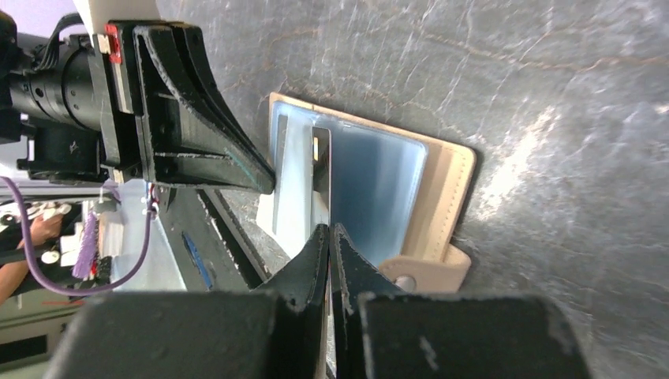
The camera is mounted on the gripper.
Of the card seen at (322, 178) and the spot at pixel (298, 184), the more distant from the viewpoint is the spot at pixel (298, 184).
